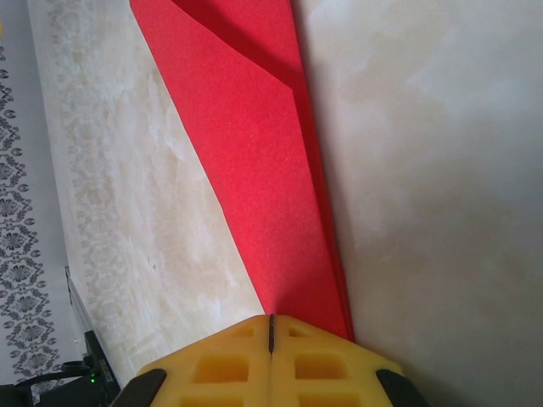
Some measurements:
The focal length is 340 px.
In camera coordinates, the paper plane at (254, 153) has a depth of 89mm.
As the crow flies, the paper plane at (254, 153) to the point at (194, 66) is 39mm.
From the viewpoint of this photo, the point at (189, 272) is 149mm away.
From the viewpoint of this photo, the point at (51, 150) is 526mm away.
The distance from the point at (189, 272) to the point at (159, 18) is 101mm.
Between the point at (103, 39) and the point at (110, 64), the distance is 19mm.
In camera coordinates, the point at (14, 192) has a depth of 543mm.
